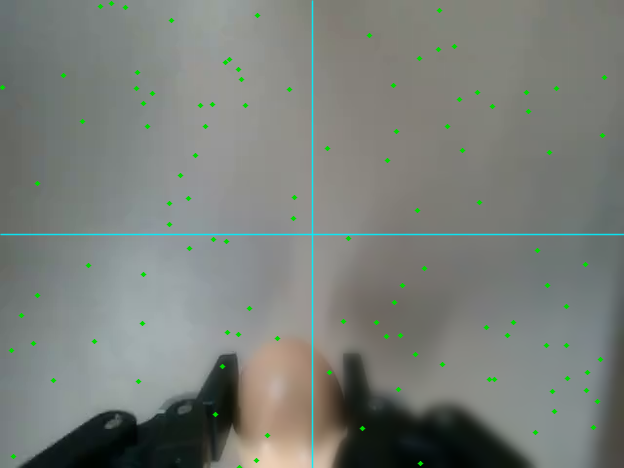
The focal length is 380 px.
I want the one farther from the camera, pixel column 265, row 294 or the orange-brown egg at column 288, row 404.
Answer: pixel column 265, row 294
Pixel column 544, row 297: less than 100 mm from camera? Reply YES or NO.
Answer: NO
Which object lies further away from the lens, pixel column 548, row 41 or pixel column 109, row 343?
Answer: pixel column 109, row 343
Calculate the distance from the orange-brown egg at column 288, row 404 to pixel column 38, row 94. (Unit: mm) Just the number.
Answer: 239
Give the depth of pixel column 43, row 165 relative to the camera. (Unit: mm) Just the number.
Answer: 232
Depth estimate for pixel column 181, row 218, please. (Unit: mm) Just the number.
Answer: 221
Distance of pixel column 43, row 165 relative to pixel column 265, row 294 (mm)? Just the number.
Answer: 161
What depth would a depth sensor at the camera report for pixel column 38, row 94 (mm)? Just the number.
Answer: 230
